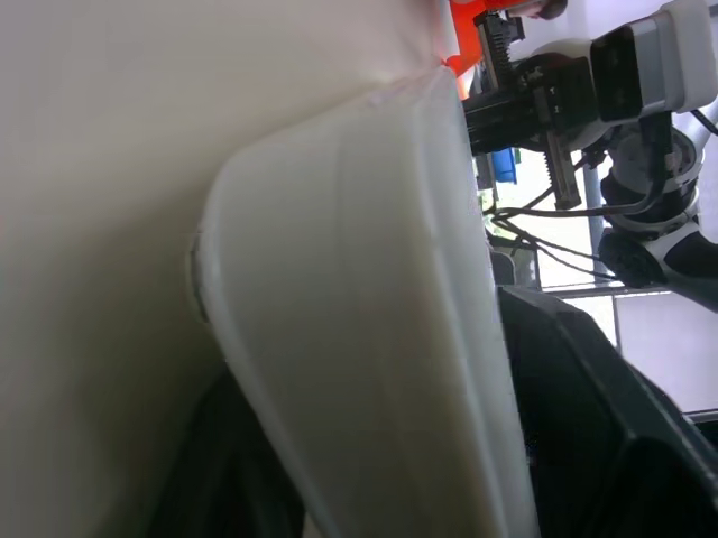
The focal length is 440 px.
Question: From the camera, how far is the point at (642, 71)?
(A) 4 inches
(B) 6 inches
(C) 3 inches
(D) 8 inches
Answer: D

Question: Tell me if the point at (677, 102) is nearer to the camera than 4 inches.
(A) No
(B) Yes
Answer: A

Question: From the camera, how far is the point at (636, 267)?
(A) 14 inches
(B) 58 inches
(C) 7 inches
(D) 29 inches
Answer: A

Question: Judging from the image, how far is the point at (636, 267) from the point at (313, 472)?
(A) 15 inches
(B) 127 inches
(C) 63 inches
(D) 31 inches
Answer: A

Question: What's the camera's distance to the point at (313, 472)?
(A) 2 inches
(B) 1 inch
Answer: A

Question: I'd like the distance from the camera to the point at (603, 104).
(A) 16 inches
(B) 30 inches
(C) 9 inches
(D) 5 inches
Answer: C

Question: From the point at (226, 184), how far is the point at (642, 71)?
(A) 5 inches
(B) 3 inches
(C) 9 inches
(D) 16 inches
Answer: C

